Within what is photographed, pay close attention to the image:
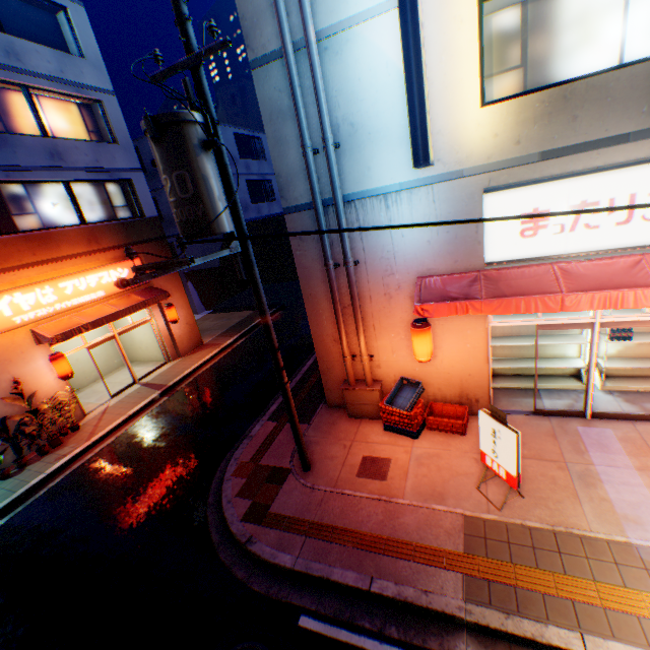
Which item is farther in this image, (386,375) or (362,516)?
(386,375)

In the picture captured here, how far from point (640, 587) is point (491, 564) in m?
1.85

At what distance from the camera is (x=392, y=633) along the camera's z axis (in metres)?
4.70

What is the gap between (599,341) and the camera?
27.3 ft

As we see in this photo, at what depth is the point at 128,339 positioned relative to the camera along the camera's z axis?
55.0 ft

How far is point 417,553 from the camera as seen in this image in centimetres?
547

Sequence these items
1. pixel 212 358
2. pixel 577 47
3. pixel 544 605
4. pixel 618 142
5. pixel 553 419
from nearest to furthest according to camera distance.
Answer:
1. pixel 544 605
2. pixel 618 142
3. pixel 577 47
4. pixel 553 419
5. pixel 212 358

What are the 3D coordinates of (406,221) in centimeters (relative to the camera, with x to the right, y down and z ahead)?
(178, -225, 708)

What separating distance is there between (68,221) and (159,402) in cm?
777

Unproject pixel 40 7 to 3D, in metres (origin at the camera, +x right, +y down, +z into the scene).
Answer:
(-10.44, -11.63, 11.91)

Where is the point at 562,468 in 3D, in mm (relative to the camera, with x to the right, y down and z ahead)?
(4680, 2836, 6414)

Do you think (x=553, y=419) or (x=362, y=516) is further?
(x=553, y=419)

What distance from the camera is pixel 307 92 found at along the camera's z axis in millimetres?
6781

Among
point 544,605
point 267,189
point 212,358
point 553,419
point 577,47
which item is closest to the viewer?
point 544,605

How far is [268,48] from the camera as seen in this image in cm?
671

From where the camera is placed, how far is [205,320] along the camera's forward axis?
73.1ft

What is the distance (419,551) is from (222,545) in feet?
12.6

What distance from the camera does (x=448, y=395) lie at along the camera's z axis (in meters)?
8.35

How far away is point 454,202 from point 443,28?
288 centimetres

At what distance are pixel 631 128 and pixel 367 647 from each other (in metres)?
8.98

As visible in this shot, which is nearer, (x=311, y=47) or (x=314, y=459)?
(x=311, y=47)

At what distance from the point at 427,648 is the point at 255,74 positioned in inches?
416

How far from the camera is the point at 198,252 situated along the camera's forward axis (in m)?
22.0
